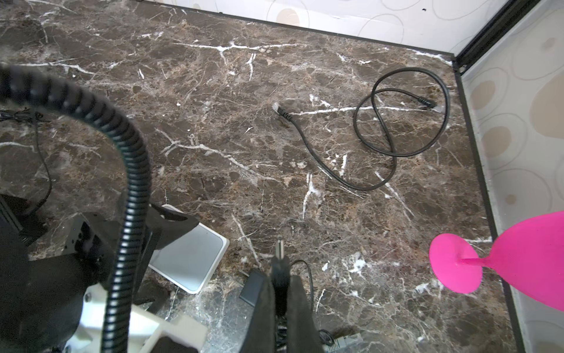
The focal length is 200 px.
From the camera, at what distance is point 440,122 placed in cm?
37.3

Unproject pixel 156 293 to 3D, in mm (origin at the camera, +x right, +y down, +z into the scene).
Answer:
(-162, 142, 253)

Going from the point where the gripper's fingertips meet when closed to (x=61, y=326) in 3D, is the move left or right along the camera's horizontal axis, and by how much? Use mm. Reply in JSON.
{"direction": "left", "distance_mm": 145}

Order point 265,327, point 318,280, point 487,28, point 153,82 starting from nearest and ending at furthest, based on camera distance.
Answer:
point 265,327 → point 318,280 → point 153,82 → point 487,28

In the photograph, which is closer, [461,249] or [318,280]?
[318,280]

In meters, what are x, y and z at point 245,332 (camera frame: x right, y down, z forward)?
(-0.046, 0.181, 0.243)

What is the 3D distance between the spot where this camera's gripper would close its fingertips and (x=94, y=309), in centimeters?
14.8

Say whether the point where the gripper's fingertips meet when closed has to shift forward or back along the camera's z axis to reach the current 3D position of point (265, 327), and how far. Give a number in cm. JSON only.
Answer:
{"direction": "back", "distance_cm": 2.9}

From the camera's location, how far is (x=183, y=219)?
0.228 metres

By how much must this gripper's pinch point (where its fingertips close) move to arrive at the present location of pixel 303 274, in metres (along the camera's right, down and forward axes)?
(0.030, 0.076, 0.175)

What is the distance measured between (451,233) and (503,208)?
0.152 m

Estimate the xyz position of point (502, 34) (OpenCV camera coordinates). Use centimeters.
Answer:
(44.2, -26.4, 39.7)

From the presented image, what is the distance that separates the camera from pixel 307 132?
0.350 metres

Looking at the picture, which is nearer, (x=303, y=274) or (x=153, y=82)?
(x=303, y=274)

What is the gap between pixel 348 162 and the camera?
334 mm

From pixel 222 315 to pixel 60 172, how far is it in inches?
12.44

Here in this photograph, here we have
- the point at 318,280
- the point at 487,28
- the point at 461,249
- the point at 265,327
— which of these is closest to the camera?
the point at 265,327

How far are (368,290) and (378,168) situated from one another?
17.5 cm

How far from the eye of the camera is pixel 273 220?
293mm

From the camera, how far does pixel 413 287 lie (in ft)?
0.888

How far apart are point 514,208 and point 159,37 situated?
735 mm

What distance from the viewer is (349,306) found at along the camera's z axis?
0.850 feet

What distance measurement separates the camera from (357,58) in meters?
0.423

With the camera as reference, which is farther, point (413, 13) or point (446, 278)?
point (413, 13)

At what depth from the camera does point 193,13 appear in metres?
0.445

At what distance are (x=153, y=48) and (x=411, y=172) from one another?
53.9cm

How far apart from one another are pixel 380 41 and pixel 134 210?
0.576m
